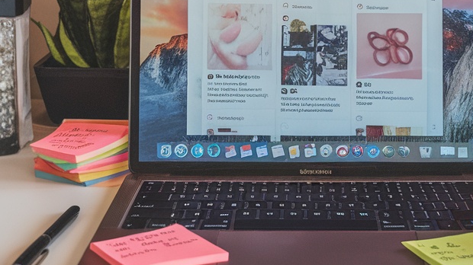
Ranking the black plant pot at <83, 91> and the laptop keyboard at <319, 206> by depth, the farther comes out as the black plant pot.
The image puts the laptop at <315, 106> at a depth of 0.95 m.
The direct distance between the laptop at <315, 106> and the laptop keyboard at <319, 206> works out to 0.11 m.
